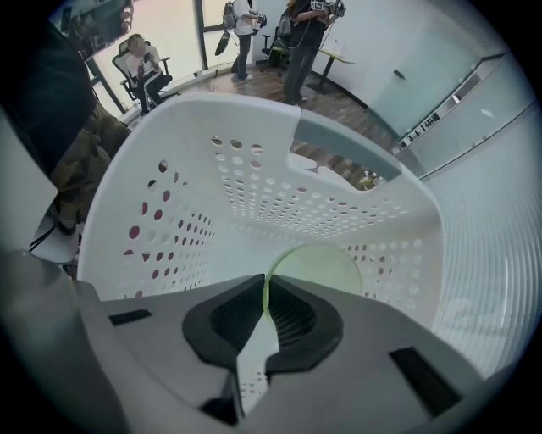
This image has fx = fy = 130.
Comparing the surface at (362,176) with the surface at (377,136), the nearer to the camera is the surface at (362,176).
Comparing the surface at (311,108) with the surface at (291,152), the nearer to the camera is the surface at (291,152).
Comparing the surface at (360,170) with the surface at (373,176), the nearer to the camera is the surface at (373,176).
